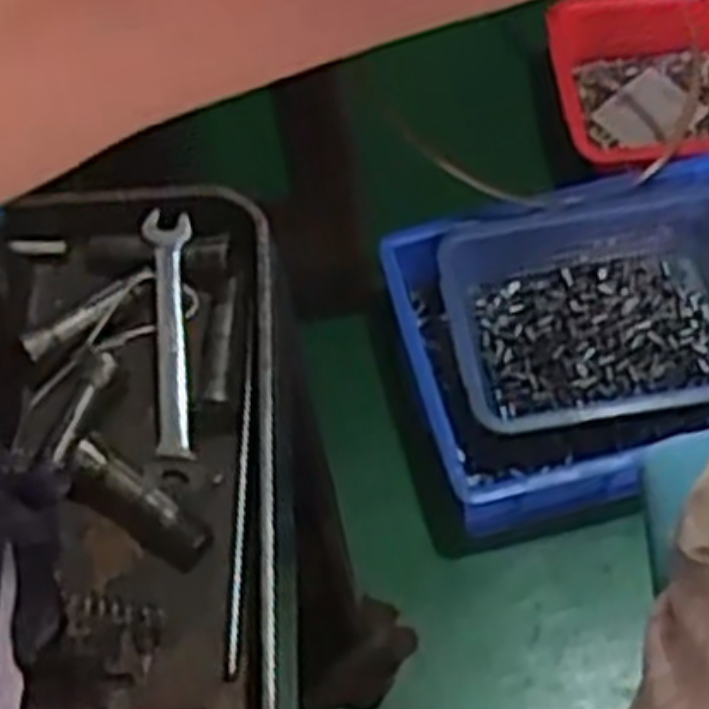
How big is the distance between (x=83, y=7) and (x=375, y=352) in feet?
3.853

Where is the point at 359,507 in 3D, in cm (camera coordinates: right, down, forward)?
(0.6, 15.3, 131.8)

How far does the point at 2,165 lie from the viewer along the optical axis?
27.9 cm

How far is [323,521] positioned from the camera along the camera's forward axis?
129.2 cm

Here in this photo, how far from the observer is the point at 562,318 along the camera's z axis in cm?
133.6

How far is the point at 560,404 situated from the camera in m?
1.287

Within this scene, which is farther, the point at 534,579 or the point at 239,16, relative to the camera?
the point at 534,579

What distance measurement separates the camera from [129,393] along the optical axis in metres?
0.649

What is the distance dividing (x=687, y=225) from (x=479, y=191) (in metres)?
0.215

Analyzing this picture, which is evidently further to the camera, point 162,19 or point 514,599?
point 514,599

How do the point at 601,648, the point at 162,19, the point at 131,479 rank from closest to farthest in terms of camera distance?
1. the point at 162,19
2. the point at 131,479
3. the point at 601,648

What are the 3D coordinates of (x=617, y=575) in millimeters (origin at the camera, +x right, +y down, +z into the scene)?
(258, 218, 1280)

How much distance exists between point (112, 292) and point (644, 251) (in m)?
0.823

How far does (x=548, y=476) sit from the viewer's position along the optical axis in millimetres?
1211

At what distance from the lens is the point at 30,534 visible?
388mm

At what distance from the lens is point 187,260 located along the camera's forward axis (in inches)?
26.27

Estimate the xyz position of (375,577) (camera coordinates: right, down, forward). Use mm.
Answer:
(20, 216, 1273)

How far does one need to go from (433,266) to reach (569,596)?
0.362m

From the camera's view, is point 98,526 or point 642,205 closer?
point 98,526

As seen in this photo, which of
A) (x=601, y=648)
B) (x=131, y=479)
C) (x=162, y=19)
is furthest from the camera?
(x=601, y=648)

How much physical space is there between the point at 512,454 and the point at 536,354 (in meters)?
0.123

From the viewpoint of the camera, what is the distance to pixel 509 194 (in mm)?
1352

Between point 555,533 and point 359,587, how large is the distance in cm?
20.6
